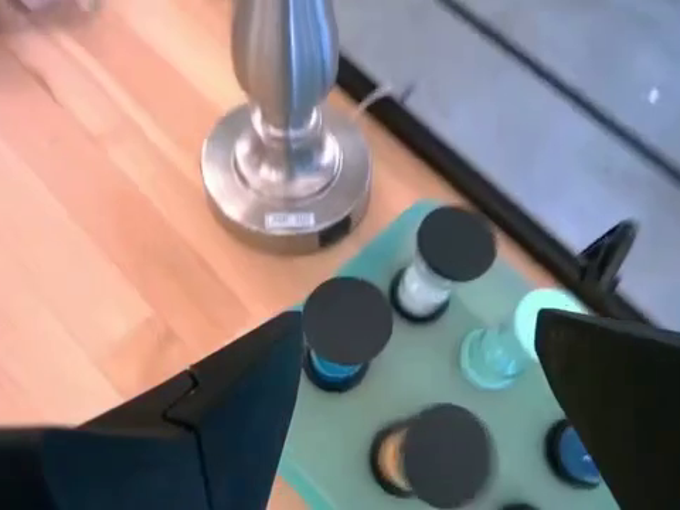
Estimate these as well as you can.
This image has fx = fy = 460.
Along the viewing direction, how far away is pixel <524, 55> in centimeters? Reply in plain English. It's 167.7 centimetres away.
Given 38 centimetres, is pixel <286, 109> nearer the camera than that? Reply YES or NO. YES
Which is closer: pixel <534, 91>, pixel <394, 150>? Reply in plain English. Pixel <394, 150>, it seems.
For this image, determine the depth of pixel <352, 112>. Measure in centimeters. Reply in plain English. I'd estimate 41.3 centimetres.
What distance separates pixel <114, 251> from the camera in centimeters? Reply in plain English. Roughly 34.5 centimetres.
